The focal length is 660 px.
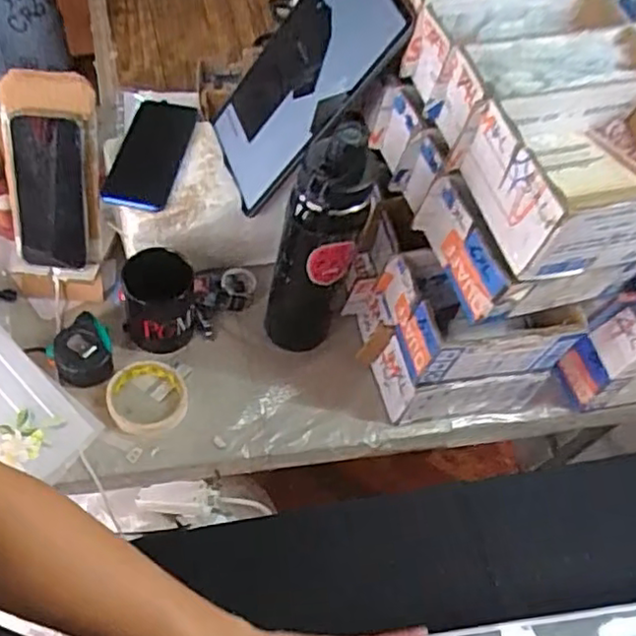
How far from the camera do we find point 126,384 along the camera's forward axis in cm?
76.5

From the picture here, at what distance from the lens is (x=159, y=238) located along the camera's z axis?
0.807 m

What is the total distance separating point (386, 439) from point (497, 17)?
0.436 m

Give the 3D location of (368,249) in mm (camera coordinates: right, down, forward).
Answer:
(52, -75, 832)

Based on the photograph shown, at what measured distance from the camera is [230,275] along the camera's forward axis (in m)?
0.863

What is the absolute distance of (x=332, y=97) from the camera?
2.531 ft

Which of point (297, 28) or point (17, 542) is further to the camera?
point (297, 28)

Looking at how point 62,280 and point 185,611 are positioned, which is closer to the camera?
point 185,611

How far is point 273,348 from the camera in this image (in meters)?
0.836

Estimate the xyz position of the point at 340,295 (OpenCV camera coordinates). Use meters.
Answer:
(0.021, -0.022, 0.837)

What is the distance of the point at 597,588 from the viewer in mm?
570

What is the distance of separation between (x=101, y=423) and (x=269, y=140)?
38.9 centimetres

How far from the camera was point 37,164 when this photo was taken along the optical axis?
0.767 m

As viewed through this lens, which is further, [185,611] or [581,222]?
[581,222]

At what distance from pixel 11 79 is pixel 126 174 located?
0.632 ft

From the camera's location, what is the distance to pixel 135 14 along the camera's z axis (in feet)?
4.146

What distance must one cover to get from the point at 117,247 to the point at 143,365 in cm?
18.6

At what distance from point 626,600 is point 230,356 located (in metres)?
0.479

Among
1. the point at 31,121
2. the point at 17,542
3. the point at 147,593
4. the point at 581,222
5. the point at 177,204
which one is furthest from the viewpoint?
the point at 177,204

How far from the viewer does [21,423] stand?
687 millimetres

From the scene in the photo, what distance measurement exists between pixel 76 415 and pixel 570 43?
59.9 cm

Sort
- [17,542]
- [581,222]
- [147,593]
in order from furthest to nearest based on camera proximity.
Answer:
1. [581,222]
2. [147,593]
3. [17,542]

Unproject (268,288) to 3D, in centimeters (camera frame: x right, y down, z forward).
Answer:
(-6.8, -3.4, 85.6)
